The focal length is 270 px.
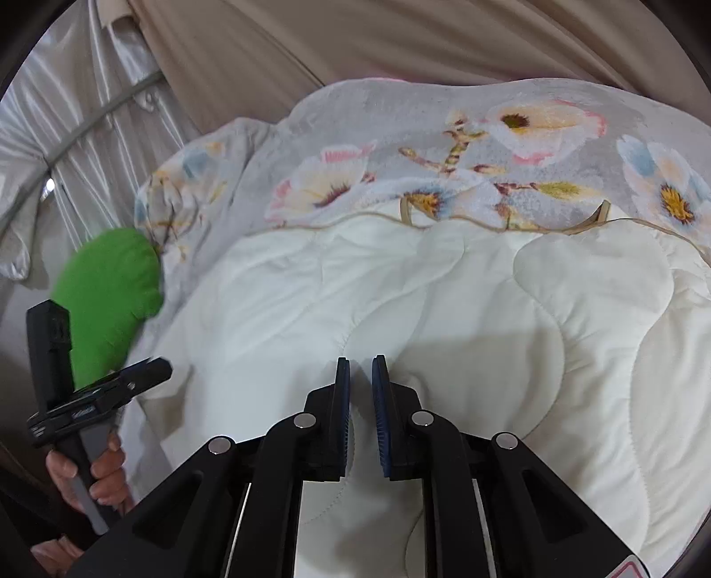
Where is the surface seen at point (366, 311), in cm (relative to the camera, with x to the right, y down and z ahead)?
(0.5, 0.8, 16.0)

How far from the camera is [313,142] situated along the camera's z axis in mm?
433

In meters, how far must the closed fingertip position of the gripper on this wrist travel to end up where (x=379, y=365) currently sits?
0.02

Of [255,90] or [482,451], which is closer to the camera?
[482,451]

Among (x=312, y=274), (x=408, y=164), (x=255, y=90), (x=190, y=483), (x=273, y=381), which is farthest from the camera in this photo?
(x=255, y=90)

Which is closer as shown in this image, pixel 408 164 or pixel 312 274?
pixel 312 274

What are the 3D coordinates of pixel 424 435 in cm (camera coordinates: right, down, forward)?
(1.9, 4.0, 7.1)

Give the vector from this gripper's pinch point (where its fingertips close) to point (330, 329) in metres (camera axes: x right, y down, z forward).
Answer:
(-0.017, -0.018, 0.032)

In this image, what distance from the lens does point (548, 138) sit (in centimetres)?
21.7

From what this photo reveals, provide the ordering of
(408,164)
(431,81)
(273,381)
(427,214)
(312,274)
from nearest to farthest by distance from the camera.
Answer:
(273,381)
(312,274)
(427,214)
(408,164)
(431,81)

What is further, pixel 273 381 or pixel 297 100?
pixel 297 100

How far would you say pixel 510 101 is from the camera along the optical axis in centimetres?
26.9

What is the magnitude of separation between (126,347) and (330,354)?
1.520ft

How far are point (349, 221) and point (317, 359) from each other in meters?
0.11

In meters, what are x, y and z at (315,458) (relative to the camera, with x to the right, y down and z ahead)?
(-0.012, 0.045, 0.068)

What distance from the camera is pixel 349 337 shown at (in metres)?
0.15

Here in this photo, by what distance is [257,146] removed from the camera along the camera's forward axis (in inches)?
22.04

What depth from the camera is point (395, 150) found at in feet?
1.10

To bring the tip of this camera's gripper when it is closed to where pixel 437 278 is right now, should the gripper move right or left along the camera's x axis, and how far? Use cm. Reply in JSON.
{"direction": "right", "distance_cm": 4.5}

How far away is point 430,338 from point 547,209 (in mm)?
180

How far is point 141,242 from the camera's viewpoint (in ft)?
1.36

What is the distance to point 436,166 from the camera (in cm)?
28.9

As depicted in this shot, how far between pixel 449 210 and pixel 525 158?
11.7 cm

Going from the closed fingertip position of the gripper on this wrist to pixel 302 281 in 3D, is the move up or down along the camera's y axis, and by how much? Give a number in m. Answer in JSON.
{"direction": "up", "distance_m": 0.048}

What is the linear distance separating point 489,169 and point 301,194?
260 millimetres

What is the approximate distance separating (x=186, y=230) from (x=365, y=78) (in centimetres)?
48.1

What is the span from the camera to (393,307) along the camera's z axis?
0.15 meters
